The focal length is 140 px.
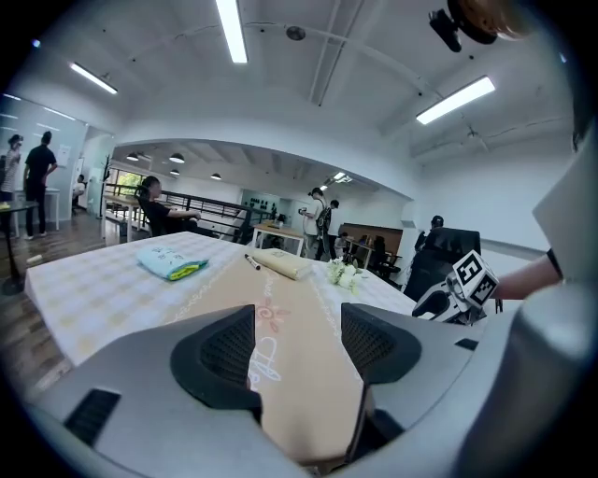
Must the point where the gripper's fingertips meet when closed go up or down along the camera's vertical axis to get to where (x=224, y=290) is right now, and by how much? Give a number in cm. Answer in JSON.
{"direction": "down", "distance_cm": 7.8}

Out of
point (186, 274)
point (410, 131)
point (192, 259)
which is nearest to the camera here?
point (186, 274)

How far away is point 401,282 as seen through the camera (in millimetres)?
2817

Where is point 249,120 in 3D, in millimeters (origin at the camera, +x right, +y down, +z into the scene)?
(-941, -2286, 2209)

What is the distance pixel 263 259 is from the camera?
561 millimetres

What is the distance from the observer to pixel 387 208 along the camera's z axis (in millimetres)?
3823

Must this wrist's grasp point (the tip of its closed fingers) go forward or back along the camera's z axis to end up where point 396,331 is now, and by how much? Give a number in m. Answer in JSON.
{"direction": "back", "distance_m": 0.062}

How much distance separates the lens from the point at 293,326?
262 millimetres

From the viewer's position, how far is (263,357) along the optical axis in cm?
17.4

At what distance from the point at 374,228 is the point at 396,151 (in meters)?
2.372

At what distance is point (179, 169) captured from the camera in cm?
397.3

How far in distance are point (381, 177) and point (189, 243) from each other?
3342mm

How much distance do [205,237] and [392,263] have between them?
3854 millimetres

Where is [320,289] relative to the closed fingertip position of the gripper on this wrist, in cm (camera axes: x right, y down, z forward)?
(6.9, 12.4, 35.4)

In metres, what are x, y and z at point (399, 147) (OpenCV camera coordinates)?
(2.377, -2.153, 2.576)

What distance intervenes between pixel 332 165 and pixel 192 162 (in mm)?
4814

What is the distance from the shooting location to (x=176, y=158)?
10.932 ft

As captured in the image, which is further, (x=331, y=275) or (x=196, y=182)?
(x=196, y=182)

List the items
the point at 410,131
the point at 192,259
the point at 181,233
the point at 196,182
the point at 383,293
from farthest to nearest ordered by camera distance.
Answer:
1. the point at 196,182
2. the point at 410,131
3. the point at 181,233
4. the point at 383,293
5. the point at 192,259

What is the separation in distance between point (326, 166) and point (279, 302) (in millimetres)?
2843

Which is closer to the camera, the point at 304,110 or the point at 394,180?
the point at 304,110

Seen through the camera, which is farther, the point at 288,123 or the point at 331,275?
the point at 288,123

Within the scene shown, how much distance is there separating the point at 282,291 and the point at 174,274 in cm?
29.3

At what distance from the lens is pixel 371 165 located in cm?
257.8

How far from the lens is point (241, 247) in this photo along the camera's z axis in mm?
726

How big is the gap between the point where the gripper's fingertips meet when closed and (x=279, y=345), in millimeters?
165

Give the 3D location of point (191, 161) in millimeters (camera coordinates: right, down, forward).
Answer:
(-3831, -2730, 3985)
